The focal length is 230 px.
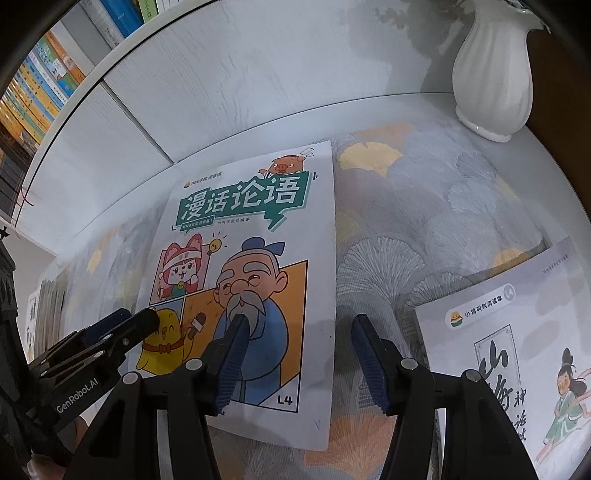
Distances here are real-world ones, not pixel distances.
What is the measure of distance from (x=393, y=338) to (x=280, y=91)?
0.260m

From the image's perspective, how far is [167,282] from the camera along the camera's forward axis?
16.3 centimetres

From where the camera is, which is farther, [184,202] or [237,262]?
[184,202]

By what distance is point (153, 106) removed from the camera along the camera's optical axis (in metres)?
0.178

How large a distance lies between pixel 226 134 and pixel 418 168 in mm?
223

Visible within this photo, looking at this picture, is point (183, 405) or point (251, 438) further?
point (251, 438)

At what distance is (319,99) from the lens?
0.219 metres

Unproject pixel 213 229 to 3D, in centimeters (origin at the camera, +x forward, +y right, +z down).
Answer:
(16.9, -6.6, -2.5)

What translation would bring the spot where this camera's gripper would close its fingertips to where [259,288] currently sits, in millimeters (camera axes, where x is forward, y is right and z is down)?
(8, -24, -20)

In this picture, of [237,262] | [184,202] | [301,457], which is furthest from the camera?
[184,202]

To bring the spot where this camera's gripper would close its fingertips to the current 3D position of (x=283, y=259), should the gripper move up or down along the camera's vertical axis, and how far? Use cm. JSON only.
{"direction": "up", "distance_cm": 3.7}

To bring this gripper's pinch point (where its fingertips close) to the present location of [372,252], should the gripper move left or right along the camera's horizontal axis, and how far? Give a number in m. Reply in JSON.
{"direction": "right", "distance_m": 0.044}

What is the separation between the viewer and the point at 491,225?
0.386ft

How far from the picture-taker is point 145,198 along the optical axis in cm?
24.5

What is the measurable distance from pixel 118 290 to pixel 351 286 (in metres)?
0.232

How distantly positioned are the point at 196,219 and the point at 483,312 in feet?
0.724

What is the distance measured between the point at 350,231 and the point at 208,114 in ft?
0.715

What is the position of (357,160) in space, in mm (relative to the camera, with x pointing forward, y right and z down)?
(170, 49, -82)

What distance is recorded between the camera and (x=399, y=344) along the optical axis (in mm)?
107

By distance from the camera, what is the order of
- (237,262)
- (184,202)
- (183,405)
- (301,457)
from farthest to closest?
(184,202) → (237,262) → (301,457) → (183,405)

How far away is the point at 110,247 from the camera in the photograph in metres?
0.229

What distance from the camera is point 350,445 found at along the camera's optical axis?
90mm

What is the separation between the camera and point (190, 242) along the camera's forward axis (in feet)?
0.562

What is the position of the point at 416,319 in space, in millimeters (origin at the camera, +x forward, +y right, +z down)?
(110, 64, 32)

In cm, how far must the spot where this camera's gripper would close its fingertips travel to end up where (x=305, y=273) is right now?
3.0

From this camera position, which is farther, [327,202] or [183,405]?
[327,202]

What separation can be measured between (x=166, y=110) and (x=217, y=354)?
26.8 cm
